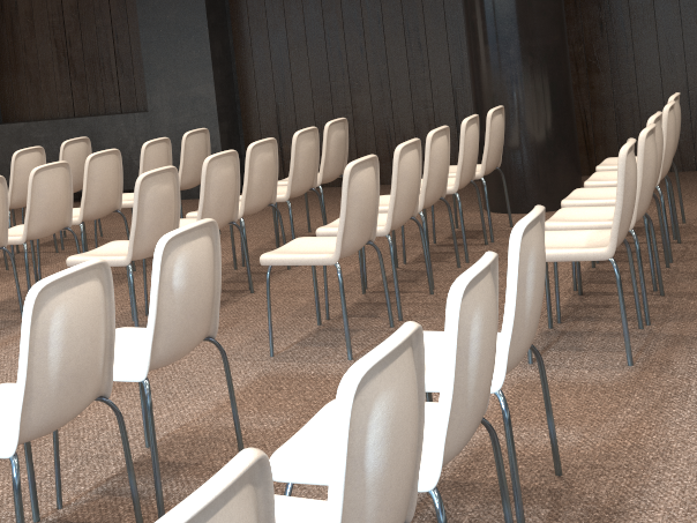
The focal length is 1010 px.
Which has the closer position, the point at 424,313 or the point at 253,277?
the point at 424,313

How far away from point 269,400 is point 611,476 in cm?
154

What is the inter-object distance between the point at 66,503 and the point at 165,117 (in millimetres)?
7353

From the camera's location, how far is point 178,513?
51.3 inches

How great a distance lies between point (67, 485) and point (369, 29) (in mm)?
6903

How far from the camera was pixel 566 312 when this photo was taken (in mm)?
5189

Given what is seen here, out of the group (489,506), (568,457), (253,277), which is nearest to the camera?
(489,506)

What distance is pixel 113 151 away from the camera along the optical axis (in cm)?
695

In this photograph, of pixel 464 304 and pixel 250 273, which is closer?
pixel 464 304

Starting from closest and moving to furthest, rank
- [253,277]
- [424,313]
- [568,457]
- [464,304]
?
[464,304]
[568,457]
[424,313]
[253,277]

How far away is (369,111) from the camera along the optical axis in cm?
1004

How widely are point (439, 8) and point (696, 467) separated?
6839 mm

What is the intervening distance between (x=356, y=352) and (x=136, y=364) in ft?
5.45

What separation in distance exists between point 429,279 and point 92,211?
247 cm

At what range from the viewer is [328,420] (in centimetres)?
278

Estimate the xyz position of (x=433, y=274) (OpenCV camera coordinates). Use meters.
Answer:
(0.51, 0.07, 6.26)

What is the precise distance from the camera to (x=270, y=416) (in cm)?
421

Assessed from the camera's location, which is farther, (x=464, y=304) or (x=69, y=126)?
(x=69, y=126)

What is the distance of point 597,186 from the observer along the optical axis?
6.01m

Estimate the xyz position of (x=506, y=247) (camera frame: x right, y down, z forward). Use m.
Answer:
(1.03, -0.10, 6.77)

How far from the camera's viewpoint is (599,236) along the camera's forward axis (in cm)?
463

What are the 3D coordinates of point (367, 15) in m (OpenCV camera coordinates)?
(0.19, -2.42, 9.81)

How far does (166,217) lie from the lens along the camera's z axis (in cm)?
539
